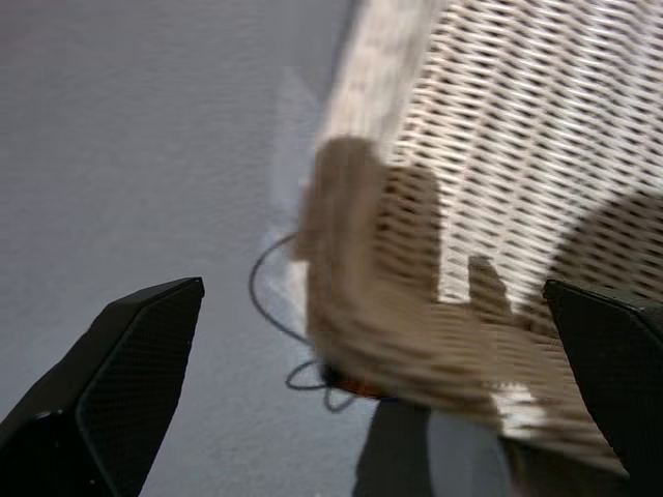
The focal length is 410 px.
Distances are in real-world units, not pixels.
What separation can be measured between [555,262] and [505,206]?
35 mm

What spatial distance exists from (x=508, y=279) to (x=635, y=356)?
11.8 cm

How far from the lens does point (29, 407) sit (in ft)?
0.19

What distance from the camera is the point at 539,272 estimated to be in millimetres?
190

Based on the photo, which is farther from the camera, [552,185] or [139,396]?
[552,185]

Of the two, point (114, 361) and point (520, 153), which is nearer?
point (114, 361)

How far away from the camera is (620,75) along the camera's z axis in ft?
0.62

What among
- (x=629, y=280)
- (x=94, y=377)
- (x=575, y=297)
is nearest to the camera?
(x=94, y=377)

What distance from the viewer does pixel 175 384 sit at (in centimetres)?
9.1

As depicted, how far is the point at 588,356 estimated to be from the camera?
0.09 metres

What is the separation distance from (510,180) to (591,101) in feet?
0.17

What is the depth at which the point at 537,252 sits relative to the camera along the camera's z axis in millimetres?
190

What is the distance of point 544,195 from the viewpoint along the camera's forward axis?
0.625 ft

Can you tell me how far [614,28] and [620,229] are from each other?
95mm

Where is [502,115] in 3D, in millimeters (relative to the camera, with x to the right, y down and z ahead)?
(82, -64, 191)

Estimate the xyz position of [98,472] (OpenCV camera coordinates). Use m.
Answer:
(-0.036, 0.034, 0.062)

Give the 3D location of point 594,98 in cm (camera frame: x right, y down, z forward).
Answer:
(12.5, -7.2, 19.0)

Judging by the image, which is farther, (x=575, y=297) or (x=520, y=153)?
(x=520, y=153)

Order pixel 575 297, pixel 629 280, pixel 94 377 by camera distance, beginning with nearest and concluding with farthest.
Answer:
pixel 94 377 < pixel 575 297 < pixel 629 280

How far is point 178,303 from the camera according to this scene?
93 millimetres

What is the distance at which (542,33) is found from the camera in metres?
0.19

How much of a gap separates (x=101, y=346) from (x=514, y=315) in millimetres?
175
